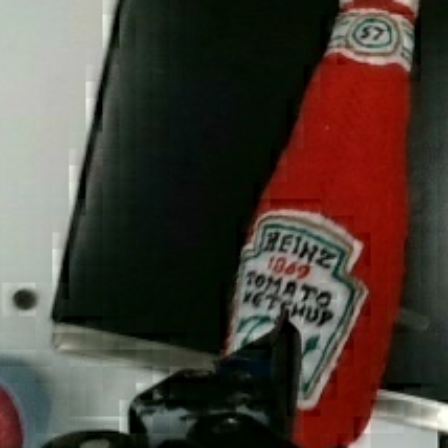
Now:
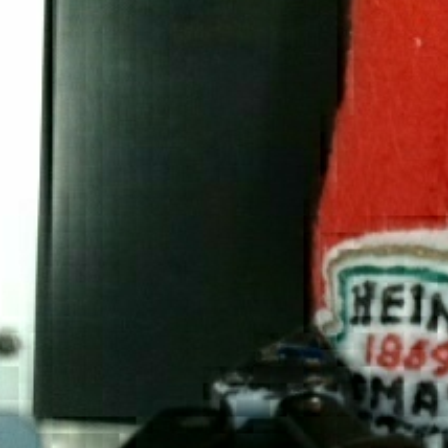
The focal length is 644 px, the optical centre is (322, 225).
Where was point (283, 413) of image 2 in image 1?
on the gripper
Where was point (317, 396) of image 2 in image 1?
on the gripper
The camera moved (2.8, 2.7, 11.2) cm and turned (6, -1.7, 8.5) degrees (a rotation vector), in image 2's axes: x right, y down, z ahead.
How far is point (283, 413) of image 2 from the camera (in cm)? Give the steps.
In image 1: it moves with the camera, so can't triangulate
Estimated depth ≈ 10.7 cm
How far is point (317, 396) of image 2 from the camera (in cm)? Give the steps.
In image 1: it moves with the camera, so can't triangulate
Estimated depth ≈ 11.2 cm
